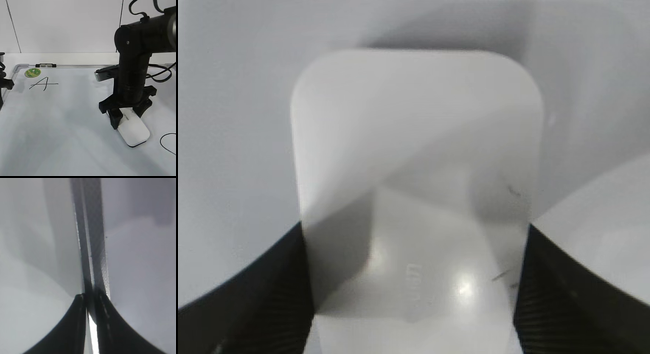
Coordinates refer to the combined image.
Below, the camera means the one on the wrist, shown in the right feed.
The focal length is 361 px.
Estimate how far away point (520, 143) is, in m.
0.086
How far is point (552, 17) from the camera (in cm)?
9.9
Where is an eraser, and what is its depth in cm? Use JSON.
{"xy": [414, 169], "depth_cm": 9.0}
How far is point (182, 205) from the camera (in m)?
0.129
